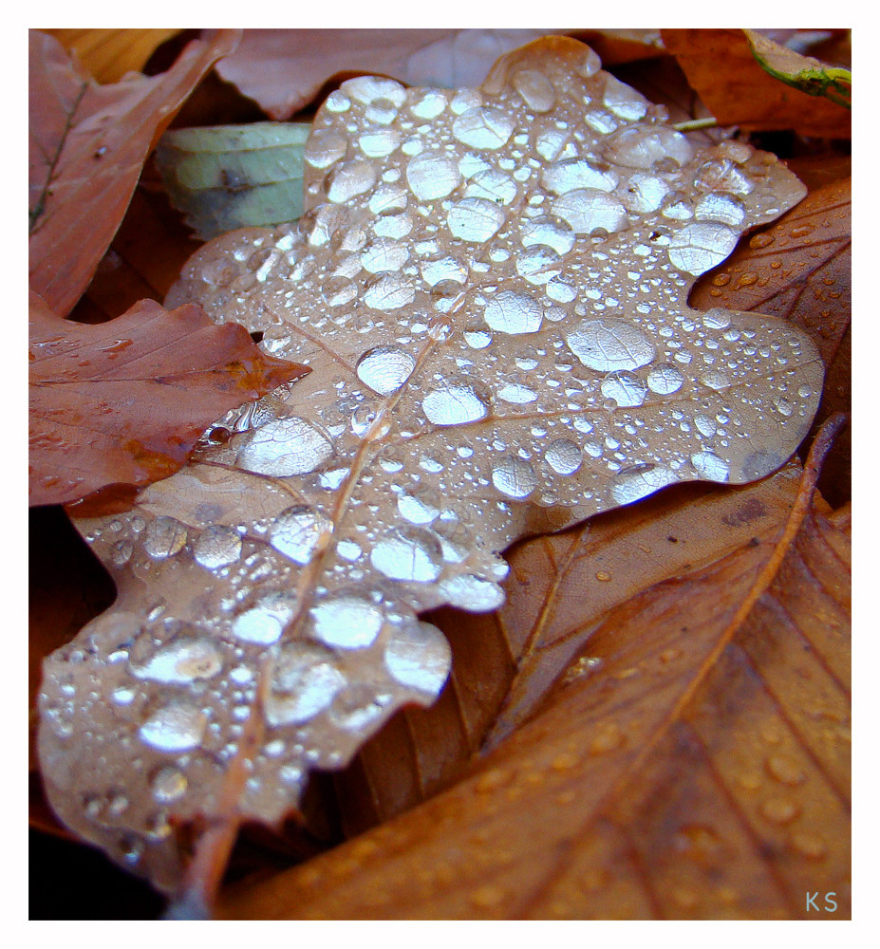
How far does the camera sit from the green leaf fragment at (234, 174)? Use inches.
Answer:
about 4.6 inches
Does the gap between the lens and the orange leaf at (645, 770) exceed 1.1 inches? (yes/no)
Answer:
yes
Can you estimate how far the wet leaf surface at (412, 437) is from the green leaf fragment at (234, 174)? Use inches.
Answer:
about 2.2 inches
